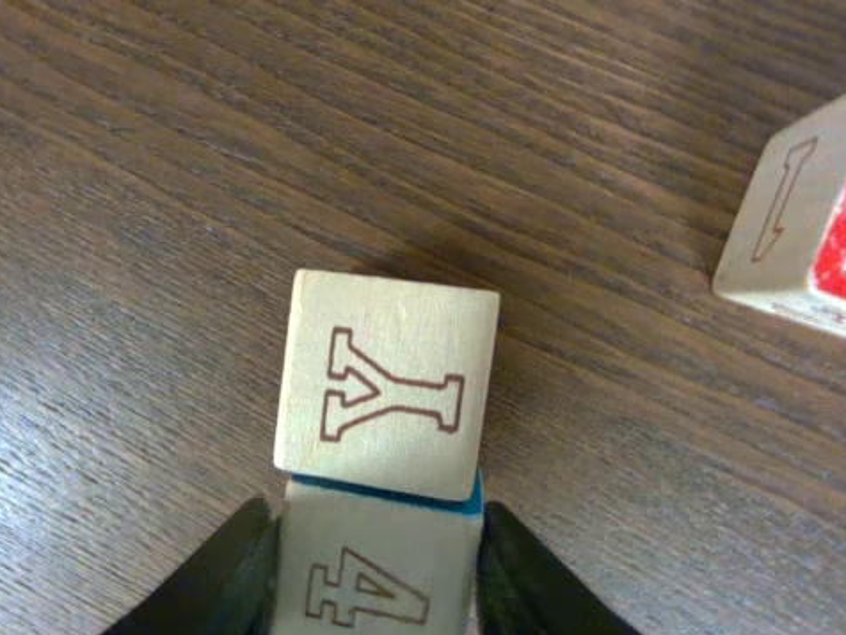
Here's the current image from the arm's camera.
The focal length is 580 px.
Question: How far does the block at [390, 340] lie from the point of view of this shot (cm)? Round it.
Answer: about 8 centimetres

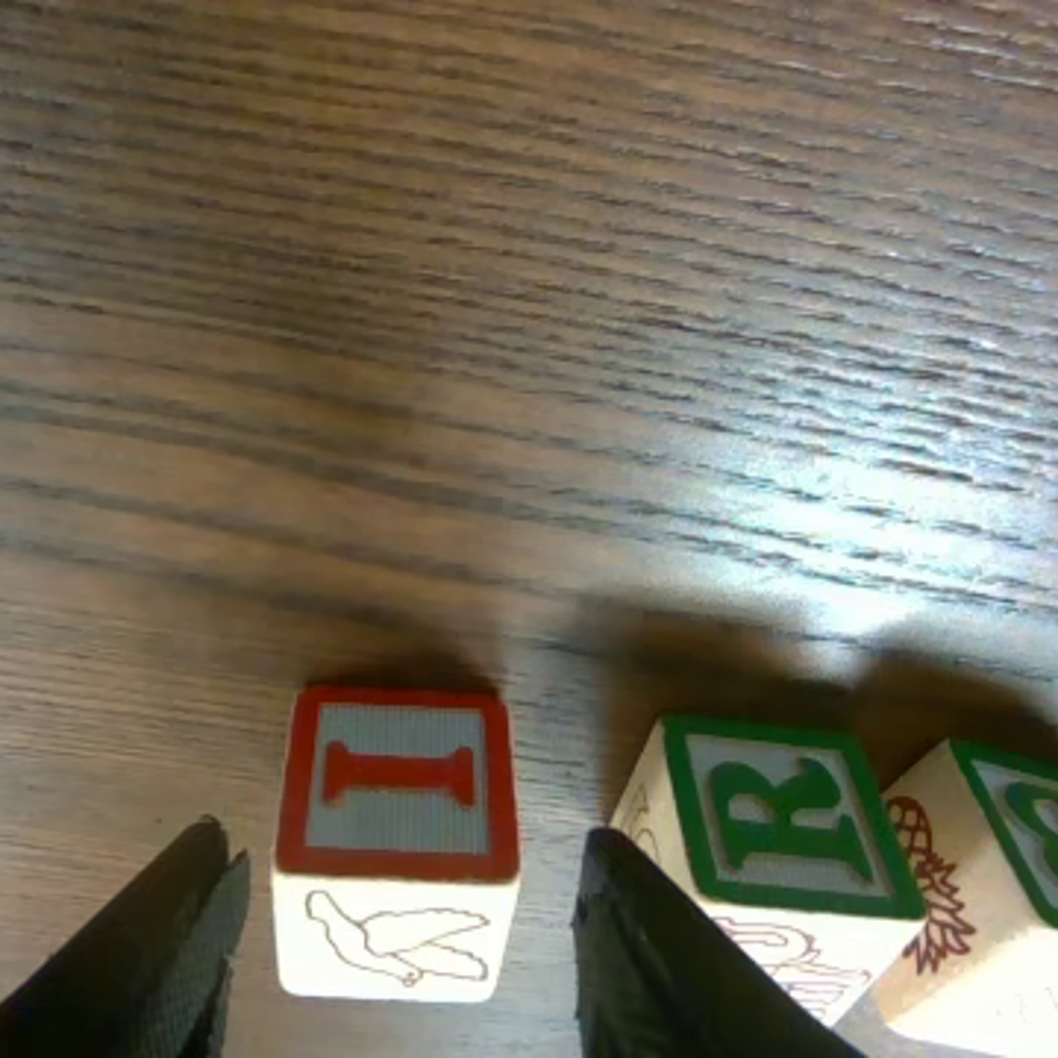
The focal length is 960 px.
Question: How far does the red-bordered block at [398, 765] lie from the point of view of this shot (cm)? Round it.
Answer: about 12 centimetres

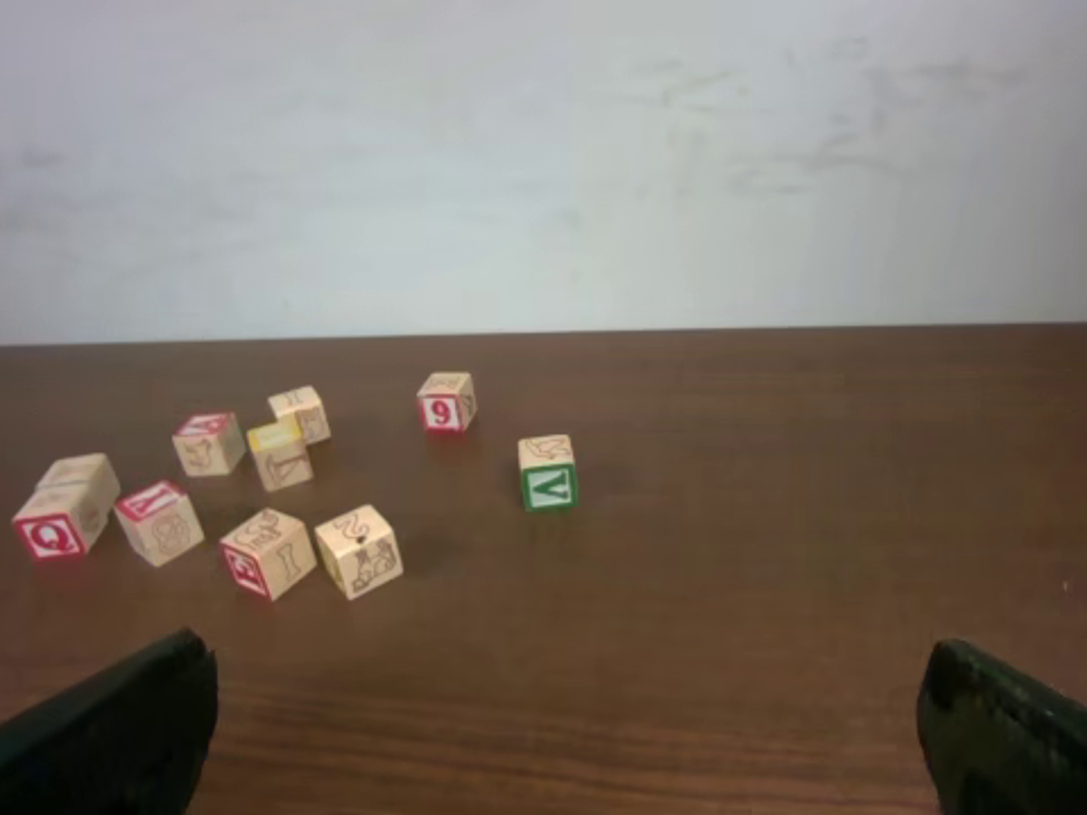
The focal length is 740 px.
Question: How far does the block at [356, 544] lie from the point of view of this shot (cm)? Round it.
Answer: about 35 centimetres

